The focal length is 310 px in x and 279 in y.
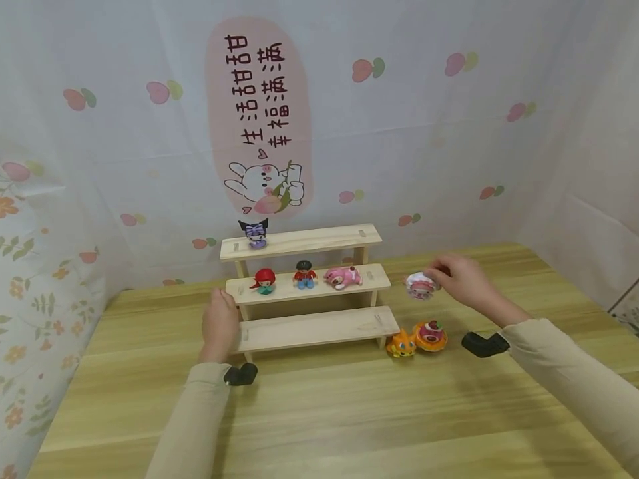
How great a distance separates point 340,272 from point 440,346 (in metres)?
0.215

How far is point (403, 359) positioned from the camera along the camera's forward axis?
0.554 metres

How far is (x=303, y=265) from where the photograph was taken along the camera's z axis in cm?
54.0

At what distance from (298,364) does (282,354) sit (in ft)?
0.108

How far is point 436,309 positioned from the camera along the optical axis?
652 mm

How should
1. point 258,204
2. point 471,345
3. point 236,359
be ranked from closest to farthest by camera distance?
point 471,345
point 236,359
point 258,204

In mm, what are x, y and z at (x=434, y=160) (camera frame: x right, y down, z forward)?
(212, -164, 612)

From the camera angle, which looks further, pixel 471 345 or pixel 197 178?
pixel 197 178

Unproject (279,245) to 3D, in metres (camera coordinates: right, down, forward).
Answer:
(-0.076, 0.013, 0.579)

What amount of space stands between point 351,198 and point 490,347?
1.158 feet

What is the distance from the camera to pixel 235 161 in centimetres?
53.6

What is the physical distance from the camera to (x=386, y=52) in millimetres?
462

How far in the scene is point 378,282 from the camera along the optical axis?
0.581 meters

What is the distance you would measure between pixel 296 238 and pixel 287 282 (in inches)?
3.69

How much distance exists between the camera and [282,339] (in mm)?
543

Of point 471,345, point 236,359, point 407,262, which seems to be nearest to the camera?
point 471,345

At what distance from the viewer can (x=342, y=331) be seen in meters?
0.557

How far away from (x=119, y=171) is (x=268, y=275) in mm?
325

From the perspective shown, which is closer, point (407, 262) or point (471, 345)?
point (471, 345)

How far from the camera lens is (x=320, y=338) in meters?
0.548

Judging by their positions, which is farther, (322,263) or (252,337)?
(322,263)

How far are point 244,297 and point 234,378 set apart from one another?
0.151 metres

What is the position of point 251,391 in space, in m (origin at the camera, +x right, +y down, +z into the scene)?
(-0.113, 0.281, 0.510)
